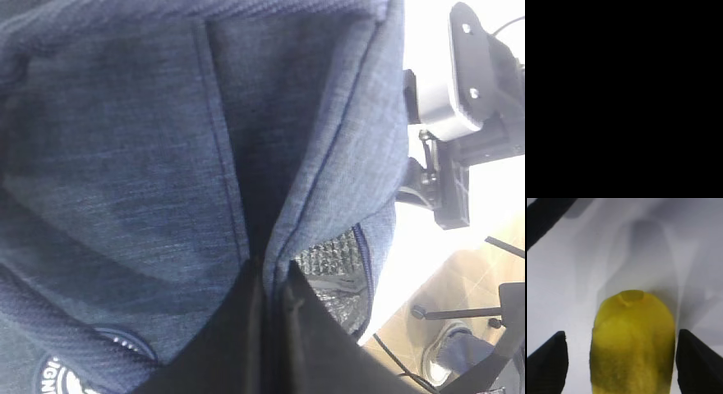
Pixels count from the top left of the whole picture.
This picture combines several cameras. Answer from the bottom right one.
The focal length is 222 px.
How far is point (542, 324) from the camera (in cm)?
15.6
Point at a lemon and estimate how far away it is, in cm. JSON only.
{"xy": [632, 351], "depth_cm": 9.5}
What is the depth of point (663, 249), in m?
0.123
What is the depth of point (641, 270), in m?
0.129
